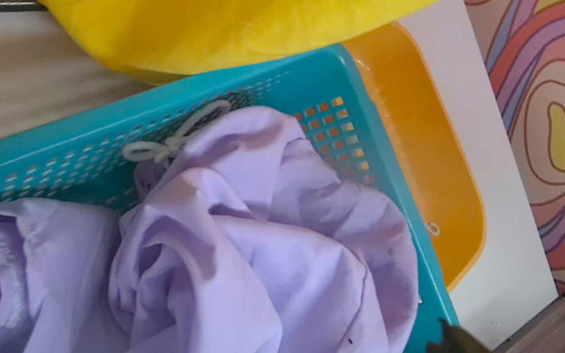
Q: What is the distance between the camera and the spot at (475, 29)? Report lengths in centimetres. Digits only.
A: 80.1
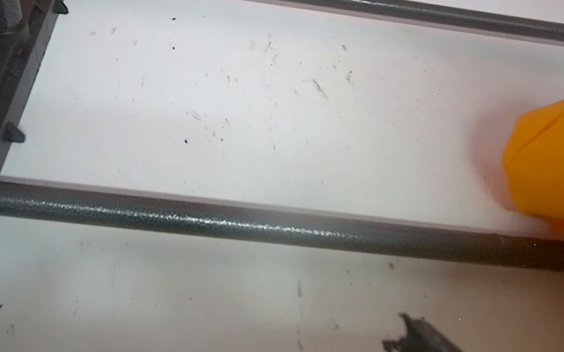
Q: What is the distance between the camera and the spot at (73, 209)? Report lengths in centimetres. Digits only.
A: 15.8
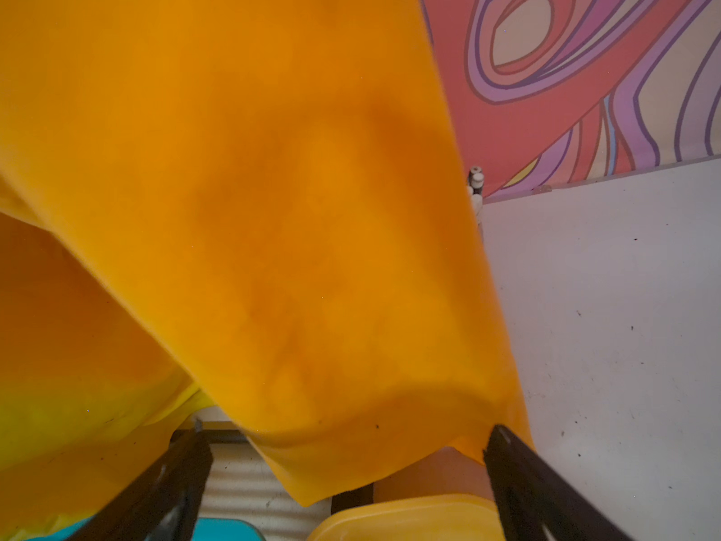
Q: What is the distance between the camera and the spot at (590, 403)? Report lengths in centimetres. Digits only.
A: 25.7
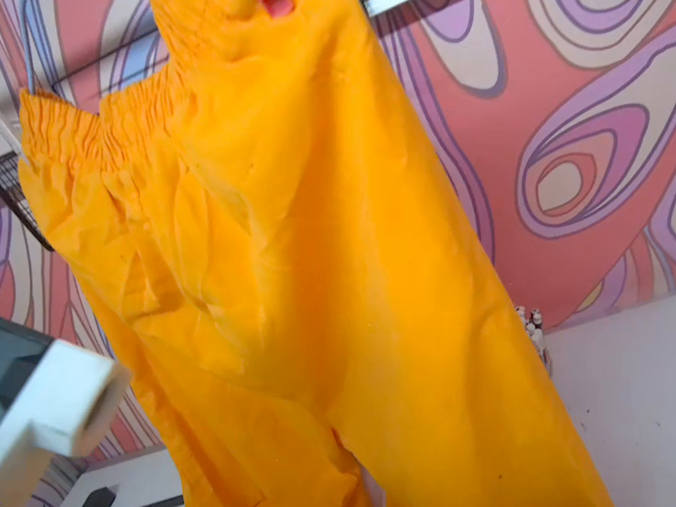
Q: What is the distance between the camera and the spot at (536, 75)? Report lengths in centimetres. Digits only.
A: 53.3
